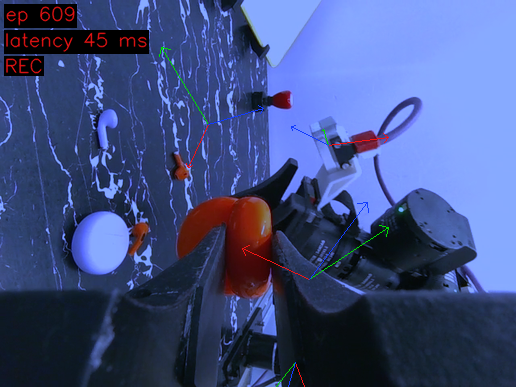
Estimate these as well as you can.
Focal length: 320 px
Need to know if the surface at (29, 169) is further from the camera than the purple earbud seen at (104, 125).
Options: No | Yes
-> No
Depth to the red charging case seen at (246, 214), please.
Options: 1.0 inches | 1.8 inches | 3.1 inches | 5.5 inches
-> 5.5 inches
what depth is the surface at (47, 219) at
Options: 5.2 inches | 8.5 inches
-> 8.5 inches
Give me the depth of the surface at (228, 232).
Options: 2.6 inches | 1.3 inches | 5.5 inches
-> 5.5 inches
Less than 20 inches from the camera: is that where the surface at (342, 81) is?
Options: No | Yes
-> No
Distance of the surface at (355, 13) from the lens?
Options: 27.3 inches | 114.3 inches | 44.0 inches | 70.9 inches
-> 27.3 inches
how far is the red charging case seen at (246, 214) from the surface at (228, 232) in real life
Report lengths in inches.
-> 0.5 inches
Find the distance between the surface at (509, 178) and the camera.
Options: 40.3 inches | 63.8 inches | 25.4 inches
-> 25.4 inches
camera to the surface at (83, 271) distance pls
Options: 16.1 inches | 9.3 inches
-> 9.3 inches
